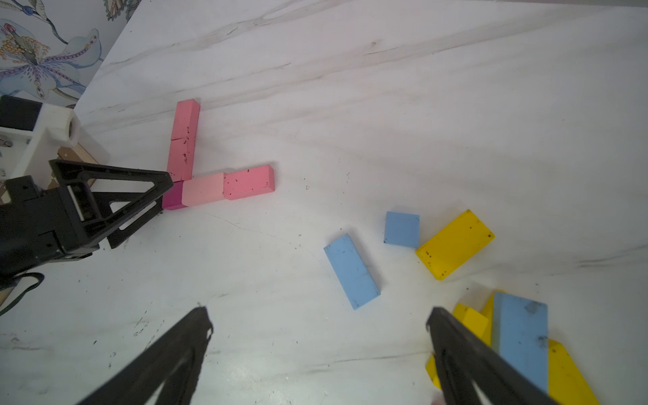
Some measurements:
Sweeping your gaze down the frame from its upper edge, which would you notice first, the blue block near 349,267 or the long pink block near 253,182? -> the long pink block
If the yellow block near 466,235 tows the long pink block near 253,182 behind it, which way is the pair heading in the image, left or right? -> right
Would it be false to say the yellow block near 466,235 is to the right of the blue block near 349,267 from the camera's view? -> no
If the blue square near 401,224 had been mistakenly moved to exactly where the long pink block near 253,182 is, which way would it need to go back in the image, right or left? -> right
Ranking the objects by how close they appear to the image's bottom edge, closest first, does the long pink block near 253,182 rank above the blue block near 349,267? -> no
